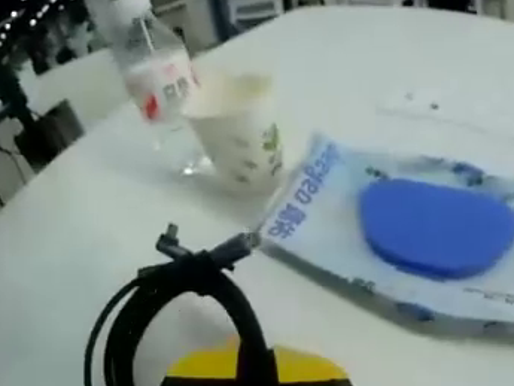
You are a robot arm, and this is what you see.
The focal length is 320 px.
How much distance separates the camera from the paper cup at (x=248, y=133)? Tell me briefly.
Somewhere near 21.0 cm.
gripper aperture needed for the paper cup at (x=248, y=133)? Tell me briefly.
5.5 cm, roughly.
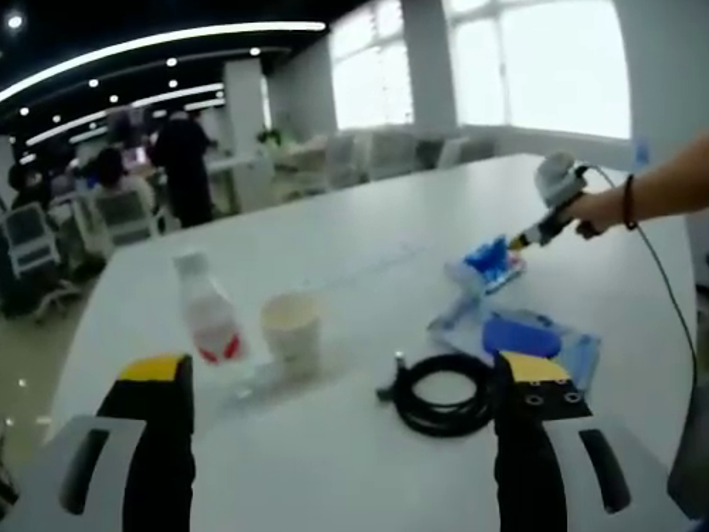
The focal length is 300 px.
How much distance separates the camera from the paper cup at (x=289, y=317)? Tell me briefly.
Somewhere near 31.3 cm.
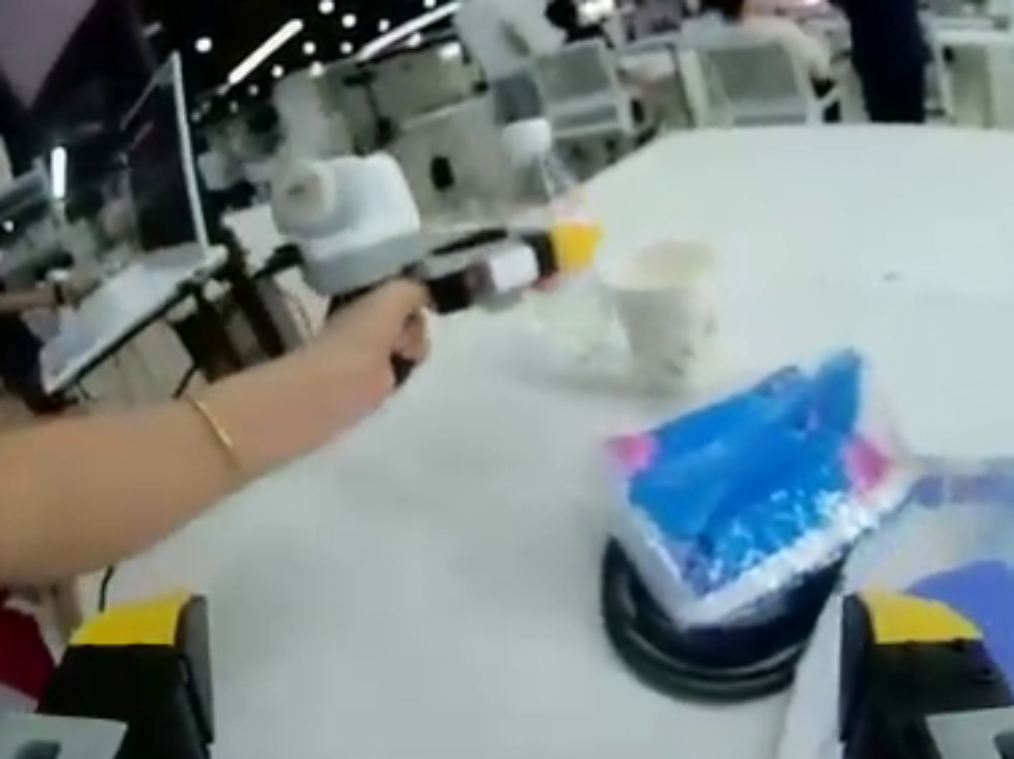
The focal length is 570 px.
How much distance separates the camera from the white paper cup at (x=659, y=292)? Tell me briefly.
Somewhere near 31.1 cm.
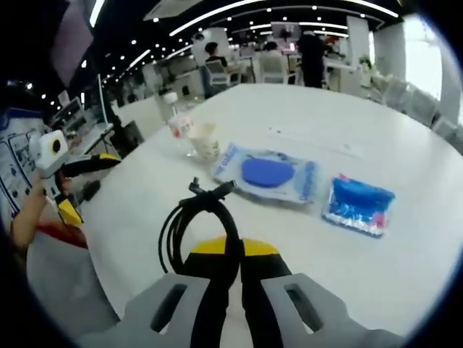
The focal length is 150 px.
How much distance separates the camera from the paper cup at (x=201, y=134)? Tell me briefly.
Somewhere near 34.2 cm.
